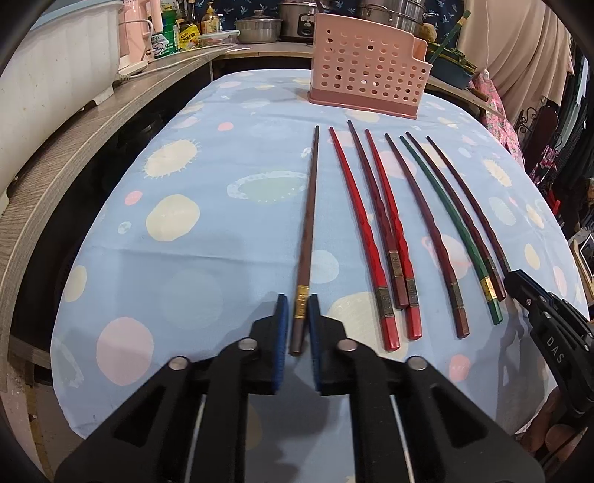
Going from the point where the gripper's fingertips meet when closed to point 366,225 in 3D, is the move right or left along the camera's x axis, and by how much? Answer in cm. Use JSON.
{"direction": "right", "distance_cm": 5.0}

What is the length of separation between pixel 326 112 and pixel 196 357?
310mm

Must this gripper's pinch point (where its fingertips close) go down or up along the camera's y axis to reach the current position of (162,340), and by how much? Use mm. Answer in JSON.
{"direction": "down", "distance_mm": 24}

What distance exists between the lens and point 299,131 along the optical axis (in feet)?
0.788

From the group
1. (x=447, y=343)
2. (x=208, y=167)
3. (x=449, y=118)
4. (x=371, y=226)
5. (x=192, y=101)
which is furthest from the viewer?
(x=449, y=118)

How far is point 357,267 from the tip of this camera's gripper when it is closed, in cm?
4.5

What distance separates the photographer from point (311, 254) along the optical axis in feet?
0.486

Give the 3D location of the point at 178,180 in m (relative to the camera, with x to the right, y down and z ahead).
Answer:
(-0.110, -0.055, 0.185)

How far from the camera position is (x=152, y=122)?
39.2cm

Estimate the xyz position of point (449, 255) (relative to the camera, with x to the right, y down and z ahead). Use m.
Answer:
(0.120, 0.012, 0.152)

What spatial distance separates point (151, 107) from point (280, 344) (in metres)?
0.568

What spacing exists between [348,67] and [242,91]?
0.184 m

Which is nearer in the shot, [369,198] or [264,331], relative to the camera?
[264,331]

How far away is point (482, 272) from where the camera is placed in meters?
0.140

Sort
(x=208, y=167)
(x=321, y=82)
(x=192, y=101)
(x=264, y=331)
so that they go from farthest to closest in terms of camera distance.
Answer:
(x=192, y=101)
(x=321, y=82)
(x=208, y=167)
(x=264, y=331)

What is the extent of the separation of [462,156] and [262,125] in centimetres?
28.2

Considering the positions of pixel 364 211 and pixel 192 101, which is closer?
pixel 364 211

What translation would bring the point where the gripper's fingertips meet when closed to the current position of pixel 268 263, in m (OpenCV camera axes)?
(-0.018, -0.020, 0.013)

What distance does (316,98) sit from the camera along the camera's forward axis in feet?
0.971

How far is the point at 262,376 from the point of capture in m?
0.067

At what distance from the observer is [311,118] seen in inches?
10.24

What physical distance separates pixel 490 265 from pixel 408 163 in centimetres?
13.7

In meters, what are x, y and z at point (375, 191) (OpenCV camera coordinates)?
(0.066, -0.042, 0.183)

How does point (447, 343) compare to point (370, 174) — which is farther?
point (370, 174)

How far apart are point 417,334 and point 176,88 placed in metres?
0.629

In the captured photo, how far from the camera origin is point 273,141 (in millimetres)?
224

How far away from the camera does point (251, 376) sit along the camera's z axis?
6.7cm
